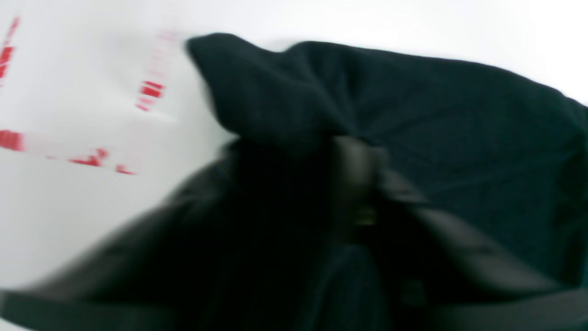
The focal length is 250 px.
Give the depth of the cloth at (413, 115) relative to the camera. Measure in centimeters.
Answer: approximately 11.9cm
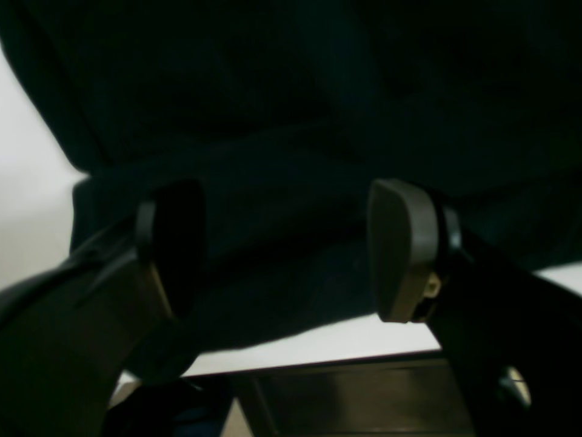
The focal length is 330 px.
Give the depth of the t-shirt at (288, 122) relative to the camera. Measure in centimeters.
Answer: approximately 15.6cm
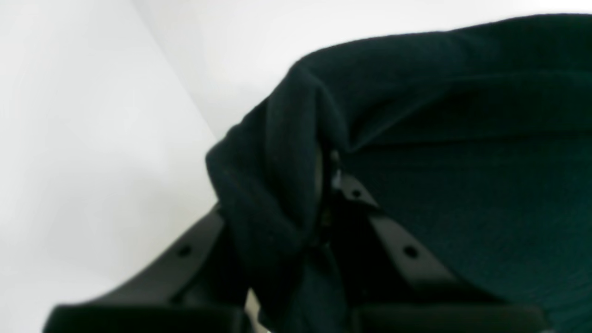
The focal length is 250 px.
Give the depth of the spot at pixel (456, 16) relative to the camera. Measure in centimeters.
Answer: approximately 48.4cm
